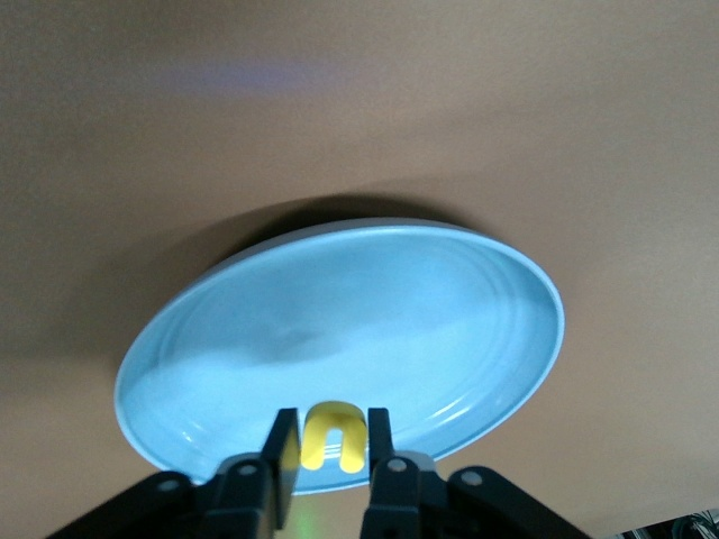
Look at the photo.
Compared with point (x=311, y=104), the blue plate at pixel (x=337, y=325) is farther from the lens by 63 mm.
Compared with point (x=464, y=152), point (x=555, y=281) is farther from the lens by 59 mm.
Compared with the yellow letter at pixel (x=333, y=413), point (x=117, y=365) is farther from the lens by 33 mm.
Compared with point (x=458, y=33), point (x=594, y=186) is farther from the lens by 50 mm.
Seen from the camera, point (x=479, y=292) lies at a depth of 197 mm.
